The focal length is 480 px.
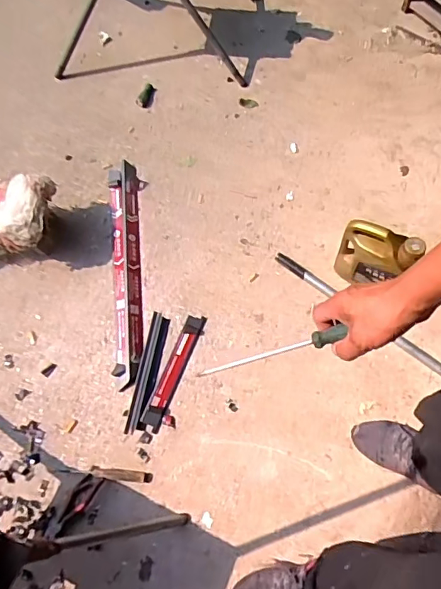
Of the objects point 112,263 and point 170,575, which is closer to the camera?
point 170,575

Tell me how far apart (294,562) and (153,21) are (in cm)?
175.4

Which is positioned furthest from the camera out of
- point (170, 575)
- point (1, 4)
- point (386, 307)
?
point (1, 4)

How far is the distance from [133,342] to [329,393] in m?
0.531

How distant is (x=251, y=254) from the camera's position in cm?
140.1

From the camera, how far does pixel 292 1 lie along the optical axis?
5.717ft

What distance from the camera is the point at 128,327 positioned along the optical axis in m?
1.321

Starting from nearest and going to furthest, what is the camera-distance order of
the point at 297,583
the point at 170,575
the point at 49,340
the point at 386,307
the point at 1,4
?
the point at 386,307, the point at 297,583, the point at 170,575, the point at 49,340, the point at 1,4

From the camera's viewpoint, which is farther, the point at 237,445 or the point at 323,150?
the point at 323,150

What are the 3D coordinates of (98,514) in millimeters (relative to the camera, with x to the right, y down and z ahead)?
(-278, 497, 1189)

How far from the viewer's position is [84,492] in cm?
120.3

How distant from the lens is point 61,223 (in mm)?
1436

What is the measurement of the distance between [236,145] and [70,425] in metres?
0.951

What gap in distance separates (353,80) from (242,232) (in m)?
0.709

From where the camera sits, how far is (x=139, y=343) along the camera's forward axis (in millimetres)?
1310

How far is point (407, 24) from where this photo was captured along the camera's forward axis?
169.9 cm

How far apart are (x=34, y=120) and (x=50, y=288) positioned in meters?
0.600

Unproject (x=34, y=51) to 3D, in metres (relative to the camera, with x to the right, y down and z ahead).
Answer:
(-0.660, -0.859, 1.625)

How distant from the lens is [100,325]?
4.389ft

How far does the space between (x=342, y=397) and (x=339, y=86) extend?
3.393ft

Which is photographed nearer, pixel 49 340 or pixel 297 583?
pixel 297 583

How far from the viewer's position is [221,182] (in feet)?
4.871

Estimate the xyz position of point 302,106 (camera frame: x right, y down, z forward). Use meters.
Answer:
(0.284, -0.648, 1.568)
